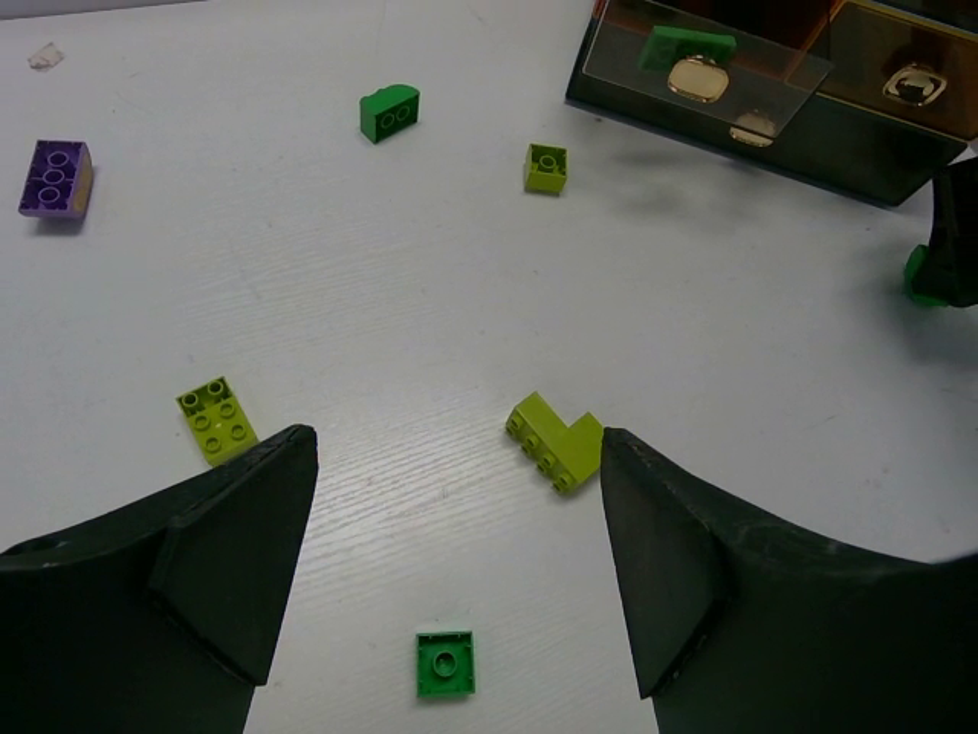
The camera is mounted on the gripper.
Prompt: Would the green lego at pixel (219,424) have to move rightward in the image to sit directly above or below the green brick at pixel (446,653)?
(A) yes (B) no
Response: (A)

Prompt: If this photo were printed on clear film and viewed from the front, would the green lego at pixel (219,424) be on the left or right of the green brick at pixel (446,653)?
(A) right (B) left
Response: (B)

